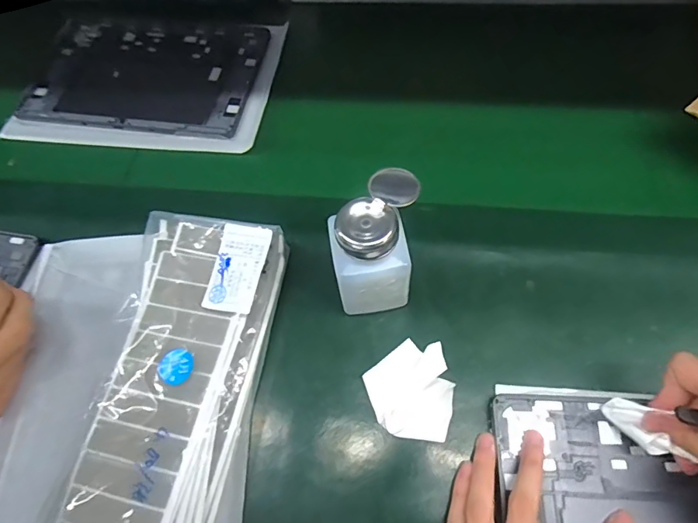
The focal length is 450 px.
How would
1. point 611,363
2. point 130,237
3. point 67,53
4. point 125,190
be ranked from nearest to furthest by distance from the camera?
point 611,363 → point 130,237 → point 125,190 → point 67,53

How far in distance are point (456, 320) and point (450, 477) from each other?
114 mm

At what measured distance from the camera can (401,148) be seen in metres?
0.447

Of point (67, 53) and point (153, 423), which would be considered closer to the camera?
point (153, 423)

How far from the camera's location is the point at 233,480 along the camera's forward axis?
0.312m

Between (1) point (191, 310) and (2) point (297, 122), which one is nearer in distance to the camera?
(1) point (191, 310)

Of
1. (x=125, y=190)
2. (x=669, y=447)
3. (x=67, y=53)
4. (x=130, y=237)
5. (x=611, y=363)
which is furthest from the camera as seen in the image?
(x=67, y=53)

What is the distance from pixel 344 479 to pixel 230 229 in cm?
20.5

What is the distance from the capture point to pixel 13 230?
417mm

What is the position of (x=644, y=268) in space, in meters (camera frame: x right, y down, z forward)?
(0.238, 0.006, 0.362)

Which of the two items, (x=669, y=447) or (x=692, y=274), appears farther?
(x=692, y=274)

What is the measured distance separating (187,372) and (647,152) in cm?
45.5

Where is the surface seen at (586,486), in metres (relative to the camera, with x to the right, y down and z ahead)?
(0.159, 0.151, 0.301)

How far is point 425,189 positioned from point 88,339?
12.43 inches

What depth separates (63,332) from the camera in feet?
1.187

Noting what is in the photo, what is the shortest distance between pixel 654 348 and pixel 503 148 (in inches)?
8.67

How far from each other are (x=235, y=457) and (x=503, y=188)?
32.5cm

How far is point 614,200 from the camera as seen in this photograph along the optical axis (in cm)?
40.4

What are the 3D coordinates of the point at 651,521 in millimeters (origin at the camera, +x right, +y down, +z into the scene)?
(198, 170, 295)

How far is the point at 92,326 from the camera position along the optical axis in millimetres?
359

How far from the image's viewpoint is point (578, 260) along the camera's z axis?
14.61 inches

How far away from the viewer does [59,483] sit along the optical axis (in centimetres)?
30.9

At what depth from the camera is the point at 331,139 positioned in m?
0.446
